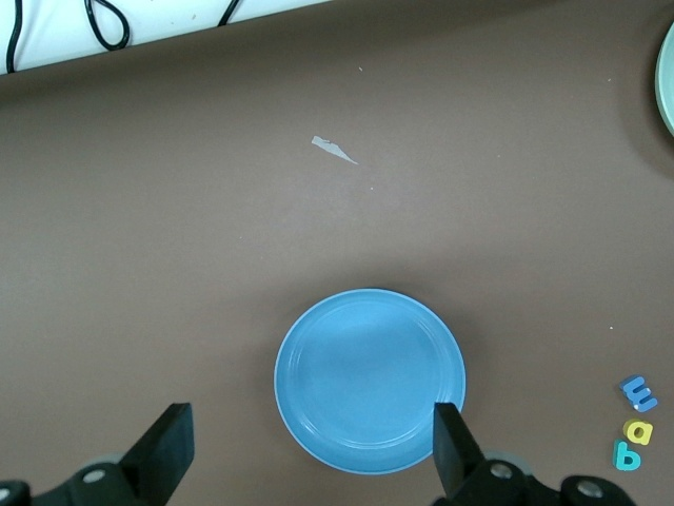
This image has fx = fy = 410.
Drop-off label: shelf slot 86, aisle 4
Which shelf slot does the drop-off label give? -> The label gives shelf slot 86.
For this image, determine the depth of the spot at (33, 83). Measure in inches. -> 17.3 inches.
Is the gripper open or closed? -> Open
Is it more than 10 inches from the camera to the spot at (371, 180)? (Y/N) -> Y.
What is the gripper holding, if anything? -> It isn't holding anything
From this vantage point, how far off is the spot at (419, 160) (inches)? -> 17.0 inches.
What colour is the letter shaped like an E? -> Blue
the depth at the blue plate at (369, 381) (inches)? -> 17.4 inches.
